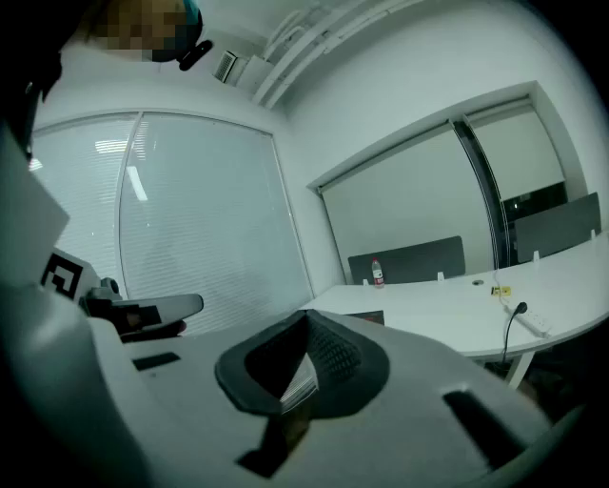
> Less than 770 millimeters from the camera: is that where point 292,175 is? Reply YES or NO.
NO.
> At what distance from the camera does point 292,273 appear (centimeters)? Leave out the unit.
109.1
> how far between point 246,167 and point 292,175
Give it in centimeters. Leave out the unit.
44.6
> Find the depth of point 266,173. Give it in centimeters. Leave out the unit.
115.1
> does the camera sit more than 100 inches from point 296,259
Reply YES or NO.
NO.
